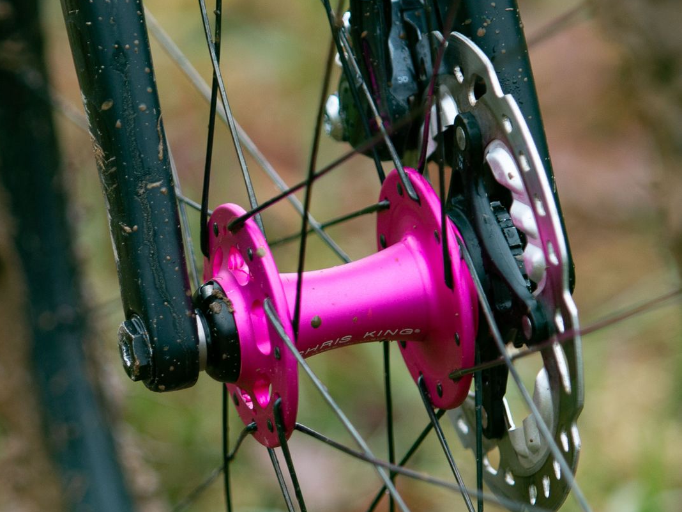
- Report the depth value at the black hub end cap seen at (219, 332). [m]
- 0.418 metres from the camera.
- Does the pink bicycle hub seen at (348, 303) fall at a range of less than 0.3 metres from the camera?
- no
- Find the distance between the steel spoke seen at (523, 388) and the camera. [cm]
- Its depth is about 37.8 centimetres.
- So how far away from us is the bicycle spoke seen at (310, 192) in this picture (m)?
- Somewhere near 0.381 metres.
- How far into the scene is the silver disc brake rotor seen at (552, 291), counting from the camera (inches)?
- About 14.9 inches.
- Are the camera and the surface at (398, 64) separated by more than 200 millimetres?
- yes
